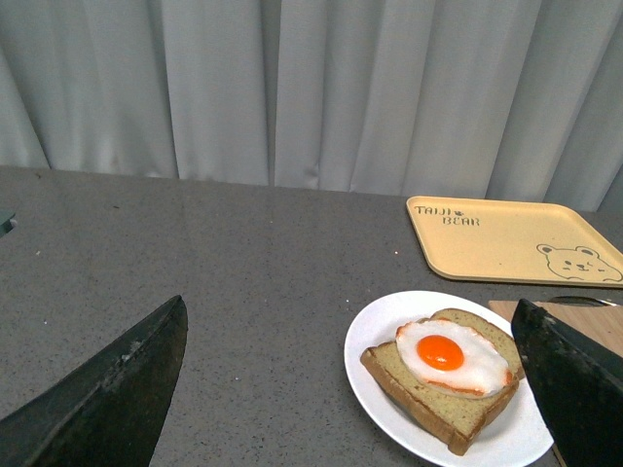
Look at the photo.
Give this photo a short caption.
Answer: Egg on toast beside a bear tray
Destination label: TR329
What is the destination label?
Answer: TR329
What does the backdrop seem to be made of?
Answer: Fabric
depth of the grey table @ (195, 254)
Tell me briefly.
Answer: Roughly 21.7 inches from the viewpoint.
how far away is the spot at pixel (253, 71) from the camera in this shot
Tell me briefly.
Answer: 24.6 inches, roughly.
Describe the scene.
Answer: A dark grey speckled surface stands in front of a pale grey curtain. On its right side are a white plate with bread and a fried egg, a yellow-orange tray with a bear drawing, and part of a brown board. Dark gripper fingers show at the lower left and right edges.
